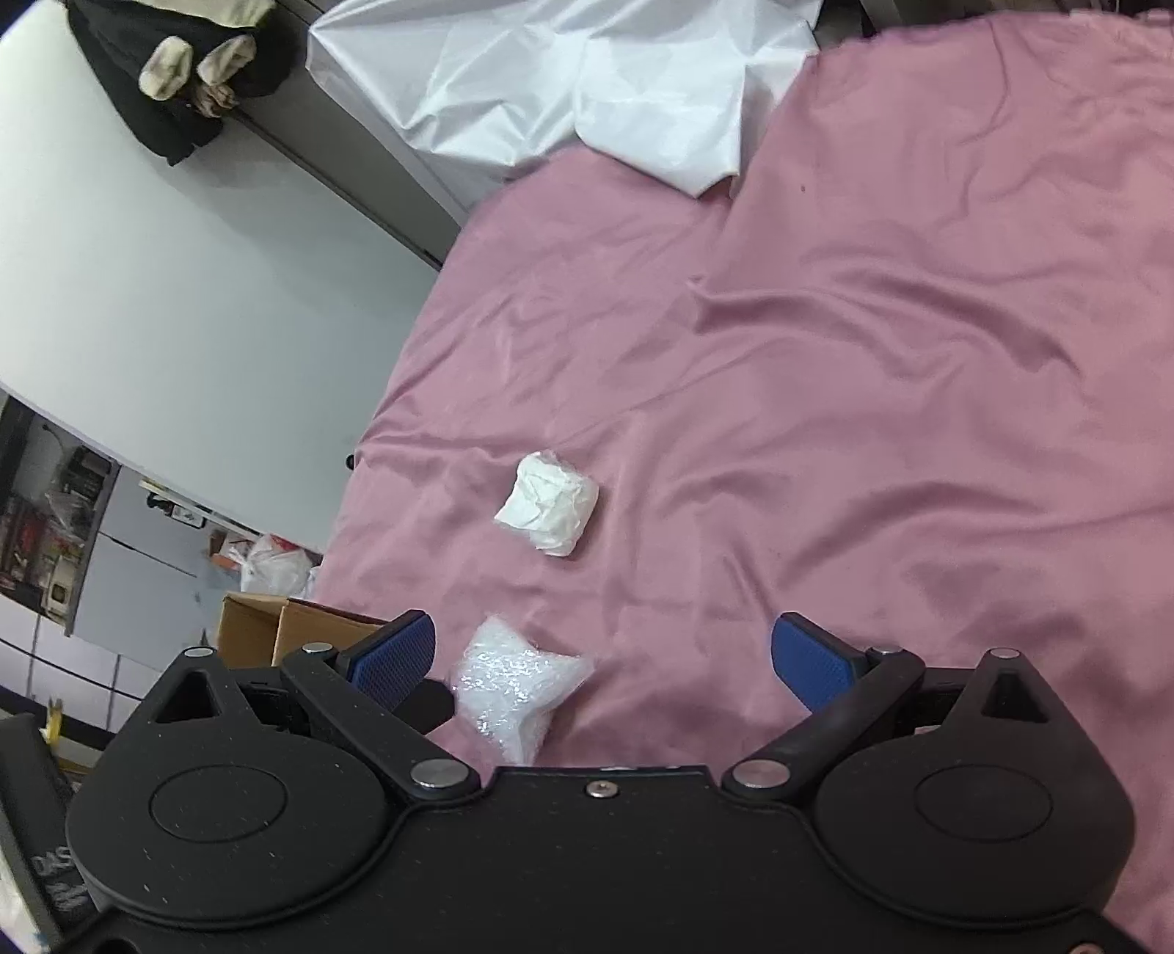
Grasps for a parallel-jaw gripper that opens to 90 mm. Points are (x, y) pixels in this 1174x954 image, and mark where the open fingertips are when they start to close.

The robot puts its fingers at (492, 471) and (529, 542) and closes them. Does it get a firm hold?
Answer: No

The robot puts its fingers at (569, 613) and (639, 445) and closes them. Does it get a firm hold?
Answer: No

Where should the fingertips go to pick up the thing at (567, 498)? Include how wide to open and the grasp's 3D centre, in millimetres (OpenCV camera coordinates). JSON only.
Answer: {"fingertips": [[525, 589], [594, 437]], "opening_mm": 83, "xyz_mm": [-20, 14, 269]}

